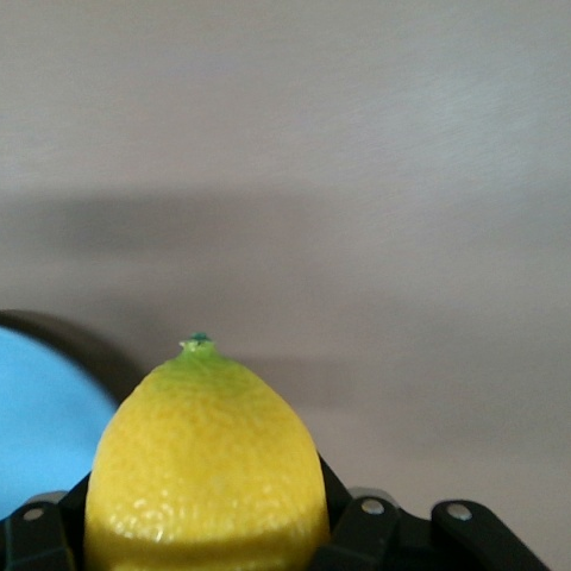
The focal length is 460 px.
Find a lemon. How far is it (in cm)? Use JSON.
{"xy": [206, 464], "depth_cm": 9.6}
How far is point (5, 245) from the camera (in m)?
0.240
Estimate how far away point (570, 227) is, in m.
0.213
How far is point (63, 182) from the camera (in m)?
0.230
